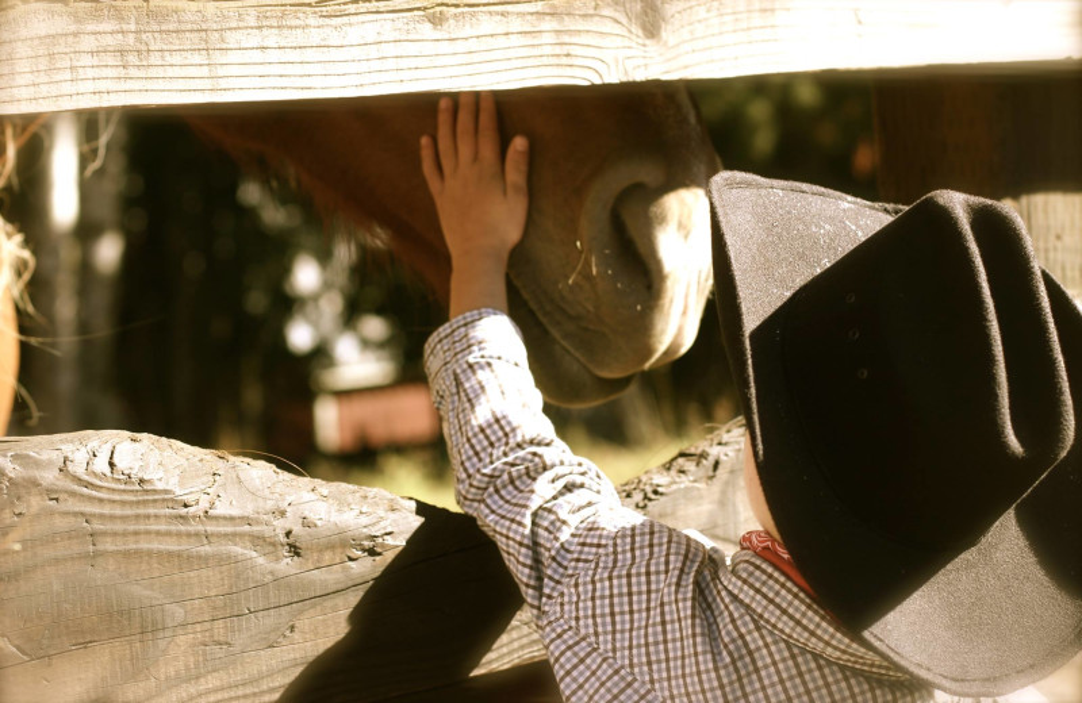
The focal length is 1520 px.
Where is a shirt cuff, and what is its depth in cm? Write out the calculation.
Pixel: (474, 341)
Endpoints: (425, 353), (518, 330)
Apparent span = √((518 − 425)² + (353 − 330)²) = 96 px
Physical span ≈ 6.3 cm
Depth = focal length × physical span / apparent span = 1520 × 6.3 / 96 = 99.8 cm
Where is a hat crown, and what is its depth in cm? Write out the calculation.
Pixel: (931, 372)
Endpoints: (928, 548), (933, 194)
Apparent span = √((933 − 928)² + (548 − 194)²) = 354 px
Physical span ≈ 18.7 cm
Depth = focal length × physical span / apparent span = 1520 × 18.7 / 354 = 80.3 cm
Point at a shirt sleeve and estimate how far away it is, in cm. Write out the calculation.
Pixel: (517, 456)
Endpoints: (452, 321), (571, 567)
Apparent span = √((571 − 452)² + (567 − 321)²) = 273 px
Physical span ≈ 16.9 cm
Depth = focal length × physical span / apparent span = 1520 × 16.9 / 273 = 94.1 cm
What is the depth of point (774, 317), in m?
0.859
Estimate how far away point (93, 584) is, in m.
0.842
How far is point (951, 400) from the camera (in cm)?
78.6
